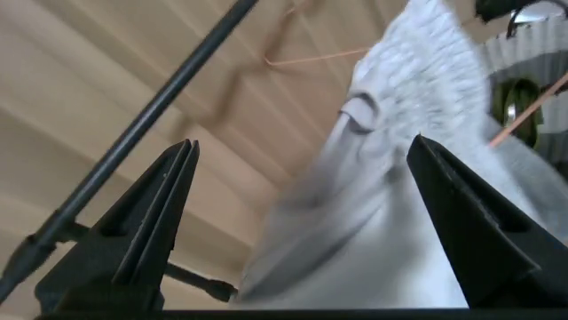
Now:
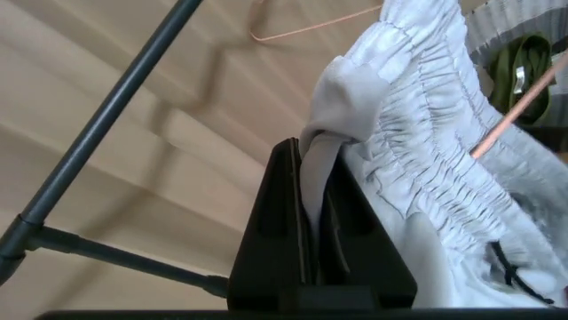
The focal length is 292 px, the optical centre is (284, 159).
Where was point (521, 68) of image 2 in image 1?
[512, 107]
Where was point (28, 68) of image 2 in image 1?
[70, 81]
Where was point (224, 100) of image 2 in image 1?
[237, 118]
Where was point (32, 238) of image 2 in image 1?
[64, 232]
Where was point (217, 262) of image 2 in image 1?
[215, 267]
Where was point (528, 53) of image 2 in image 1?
[519, 93]
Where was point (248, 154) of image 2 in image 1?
[253, 166]
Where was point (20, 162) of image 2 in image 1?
[52, 163]
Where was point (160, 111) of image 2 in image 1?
[180, 125]
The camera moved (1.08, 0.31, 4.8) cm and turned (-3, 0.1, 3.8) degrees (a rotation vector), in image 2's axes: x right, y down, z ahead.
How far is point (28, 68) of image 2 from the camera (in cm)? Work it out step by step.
Same point in image 1: (70, 81)
Lens distortion: small
With the camera's turn undone = (70, 81) rotated by (3, -0.1, -3.8) degrees = (61, 79)
Disparity in x = 61 - 28 = 33 px
Pixels from centre = 61 - 284 = -223 px
Depth = (focal length × move right - pixels from centre × move ahead) / disparity = (292 × 1.08 - (-223) × 4.8) / 33 = (315.36 - (-1070.4)) / 33 = 1385.76 / 33 = 42.0 cm
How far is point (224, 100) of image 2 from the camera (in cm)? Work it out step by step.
Same point in image 1: (237, 118)
Lens distortion: small
With the camera's turn undone = (237, 118) rotated by (3, -0.1, -3.8) degrees = (233, 106)
Disparity in x = 233 - 224 = 9 px, too small to triangulate
Depth by eye ≈ 62.7 cm
